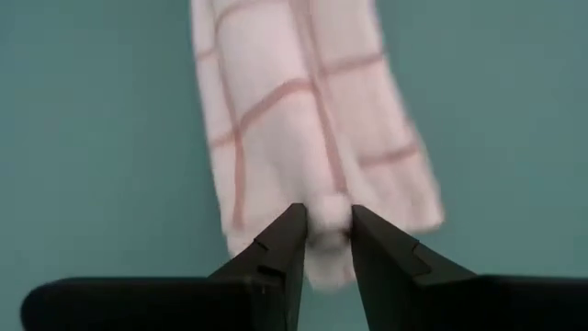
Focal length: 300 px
Point column 557, row 144 and point column 306, row 313 differ in depth, and the closer of them is point column 306, row 313.
From the lens, point column 111, row 185 is about nineteen centimetres away.
The direct distance between point column 111, row 185 and point column 501, row 110 works out to twenty-nine centimetres.
Point column 181, row 27 and point column 557, row 144 are thirty centimetres apart.
In camera coordinates, point column 50, row 227 has a depth of nineteen centimetres.
In this image, the depth of point column 181, row 27 is roughly twenty-two centimetres.
The segment joining point column 306, row 313 and point column 50, row 227 has a length of seventeen centimetres.
